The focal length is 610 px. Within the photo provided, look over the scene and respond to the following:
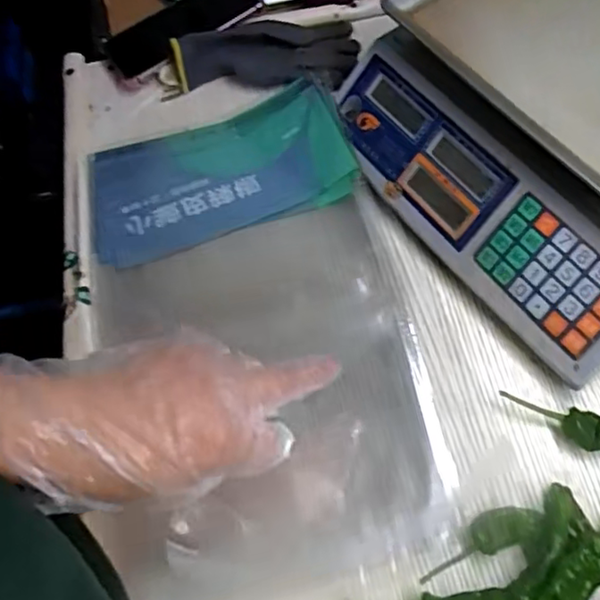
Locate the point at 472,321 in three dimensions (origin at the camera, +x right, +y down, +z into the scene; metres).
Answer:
(0.142, 0.018, 0.498)

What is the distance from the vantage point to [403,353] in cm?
48.7

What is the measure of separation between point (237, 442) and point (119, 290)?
0.871ft

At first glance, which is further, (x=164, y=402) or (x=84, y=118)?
(x=84, y=118)

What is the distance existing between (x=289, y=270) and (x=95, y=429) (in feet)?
0.800

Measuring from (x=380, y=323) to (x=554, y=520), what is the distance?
0.612 feet

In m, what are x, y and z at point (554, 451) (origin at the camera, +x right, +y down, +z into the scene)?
(0.187, 0.111, 0.448)

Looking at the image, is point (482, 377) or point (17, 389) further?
point (482, 377)

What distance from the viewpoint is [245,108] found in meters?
0.625

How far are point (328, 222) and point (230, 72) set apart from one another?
21.4 cm

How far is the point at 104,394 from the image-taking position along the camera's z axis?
0.338 metres

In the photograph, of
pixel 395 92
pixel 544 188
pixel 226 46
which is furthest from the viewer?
pixel 226 46

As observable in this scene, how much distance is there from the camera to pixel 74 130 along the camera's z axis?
63.6cm

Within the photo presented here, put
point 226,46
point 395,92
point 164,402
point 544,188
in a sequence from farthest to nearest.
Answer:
1. point 226,46
2. point 395,92
3. point 544,188
4. point 164,402

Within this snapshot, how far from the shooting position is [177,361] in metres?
0.351

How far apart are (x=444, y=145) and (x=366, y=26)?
0.238 metres

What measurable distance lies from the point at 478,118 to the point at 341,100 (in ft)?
0.465

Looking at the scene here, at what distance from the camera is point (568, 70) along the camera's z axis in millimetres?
459

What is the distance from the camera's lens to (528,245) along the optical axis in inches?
17.65

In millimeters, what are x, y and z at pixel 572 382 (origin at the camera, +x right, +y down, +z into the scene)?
(199, 61, 437)

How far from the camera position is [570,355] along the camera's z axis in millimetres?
433

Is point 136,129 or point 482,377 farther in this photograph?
point 136,129

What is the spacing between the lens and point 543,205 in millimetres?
439
